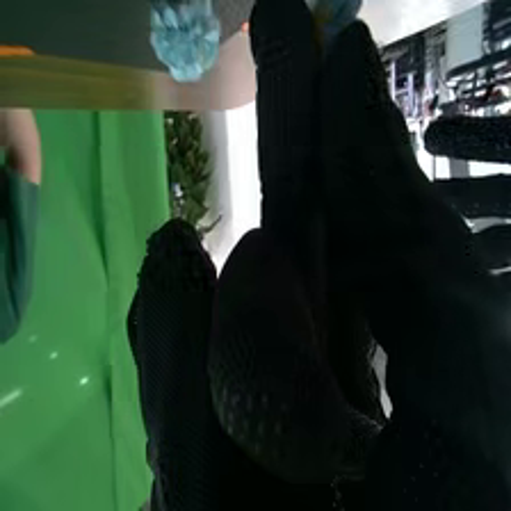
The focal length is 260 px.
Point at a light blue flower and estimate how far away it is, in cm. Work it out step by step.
Position in the image: (185, 35)
Opposite edges: (151, 41), (217, 41)
Size in pixels = 217 − 151 = 66 px
True size ≈ 4.3 cm
Distance = focal length × true size ÷ size in pixels = 260 × 4.3 ÷ 66 = 16.9 cm
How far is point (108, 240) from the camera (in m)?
0.933
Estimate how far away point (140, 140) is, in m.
0.994
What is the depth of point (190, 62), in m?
0.171
